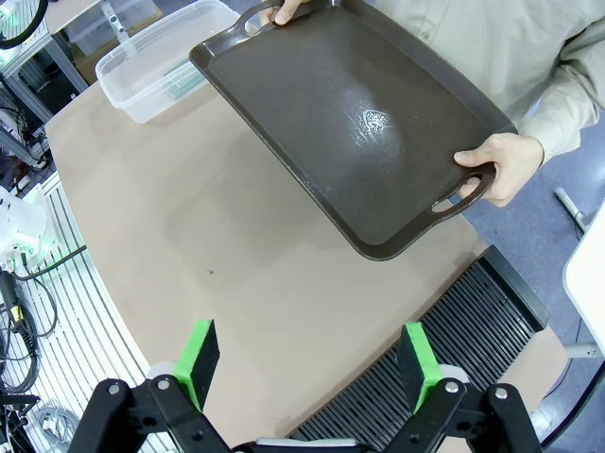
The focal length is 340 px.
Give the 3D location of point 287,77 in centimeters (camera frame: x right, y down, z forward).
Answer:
(-2.1, -21.3, 43.3)

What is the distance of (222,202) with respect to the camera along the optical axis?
1.970 feet

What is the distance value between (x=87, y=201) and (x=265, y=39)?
1.572 feet

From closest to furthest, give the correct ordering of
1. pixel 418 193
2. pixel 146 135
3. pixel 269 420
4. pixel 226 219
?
pixel 418 193, pixel 269 420, pixel 226 219, pixel 146 135

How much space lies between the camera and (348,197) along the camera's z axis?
38.3cm

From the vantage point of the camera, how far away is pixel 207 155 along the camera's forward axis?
632mm

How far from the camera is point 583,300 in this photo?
520 mm

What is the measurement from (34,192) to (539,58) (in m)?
1.177

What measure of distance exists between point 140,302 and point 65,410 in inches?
16.58

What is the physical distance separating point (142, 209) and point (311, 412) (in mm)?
473

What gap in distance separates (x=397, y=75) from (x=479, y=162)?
17.4 centimetres

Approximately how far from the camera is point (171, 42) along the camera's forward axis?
0.713m

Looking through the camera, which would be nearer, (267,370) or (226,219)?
(267,370)

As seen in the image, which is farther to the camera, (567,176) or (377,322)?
(567,176)

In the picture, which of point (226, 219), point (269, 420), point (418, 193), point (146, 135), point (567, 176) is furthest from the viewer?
point (567, 176)

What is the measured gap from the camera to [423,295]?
0.543 meters

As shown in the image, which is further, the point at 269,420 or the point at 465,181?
the point at 269,420

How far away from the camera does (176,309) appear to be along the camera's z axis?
545 mm

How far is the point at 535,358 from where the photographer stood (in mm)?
496

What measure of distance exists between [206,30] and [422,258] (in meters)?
0.741

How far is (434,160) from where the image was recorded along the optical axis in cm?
39.7

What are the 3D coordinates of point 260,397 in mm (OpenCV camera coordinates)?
(-68, 263, 499)

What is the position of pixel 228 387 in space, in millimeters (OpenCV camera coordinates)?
(-121, 249, 504)
